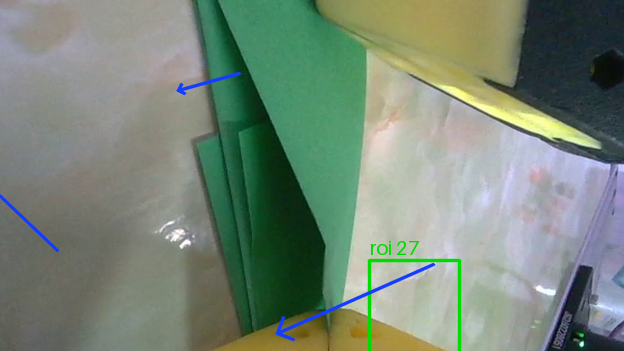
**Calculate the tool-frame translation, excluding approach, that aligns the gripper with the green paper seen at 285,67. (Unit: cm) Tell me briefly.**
The move is 0.8 cm left and 4.9 cm up.

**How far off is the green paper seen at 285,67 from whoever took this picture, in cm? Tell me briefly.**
I'd say 7.9 cm.

